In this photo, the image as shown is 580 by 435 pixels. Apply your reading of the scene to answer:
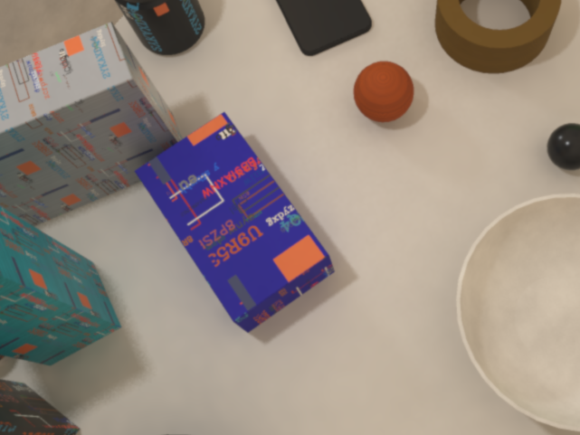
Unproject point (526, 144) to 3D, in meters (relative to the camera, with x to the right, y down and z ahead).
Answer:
(0.222, -0.069, 0.660)

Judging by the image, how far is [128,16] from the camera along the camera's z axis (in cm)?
68.0

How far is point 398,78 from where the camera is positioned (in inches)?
25.18

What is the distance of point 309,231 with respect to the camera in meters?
0.598

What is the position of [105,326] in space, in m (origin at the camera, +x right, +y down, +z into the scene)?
(-0.161, 0.096, 0.638)

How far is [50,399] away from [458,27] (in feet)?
1.639

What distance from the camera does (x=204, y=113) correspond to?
715 millimetres

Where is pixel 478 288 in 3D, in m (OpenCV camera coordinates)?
(0.159, 0.060, 0.597)

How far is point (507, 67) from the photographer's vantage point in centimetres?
67.5

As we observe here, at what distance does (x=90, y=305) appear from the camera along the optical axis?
1.982 ft

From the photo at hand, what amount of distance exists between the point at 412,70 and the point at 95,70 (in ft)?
1.008

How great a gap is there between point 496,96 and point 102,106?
0.364 m

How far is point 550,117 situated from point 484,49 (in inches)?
3.63

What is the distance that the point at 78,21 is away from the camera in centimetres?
102.0

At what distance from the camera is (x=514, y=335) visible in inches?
23.84

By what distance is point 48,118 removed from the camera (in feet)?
1.812
